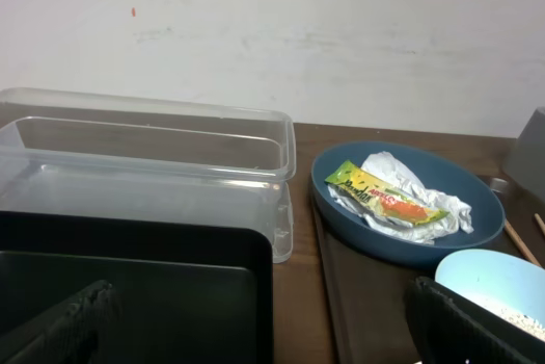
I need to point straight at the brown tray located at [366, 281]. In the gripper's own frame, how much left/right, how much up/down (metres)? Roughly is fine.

Right: 0.10 metres, down: 0.15 metres

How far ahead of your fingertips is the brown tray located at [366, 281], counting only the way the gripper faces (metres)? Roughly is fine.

0.17 metres

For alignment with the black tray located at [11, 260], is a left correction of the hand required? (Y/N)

Y

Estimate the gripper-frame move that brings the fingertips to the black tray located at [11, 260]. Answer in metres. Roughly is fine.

Left: 0.23 metres, down: 0.13 metres, forward: 0.17 metres

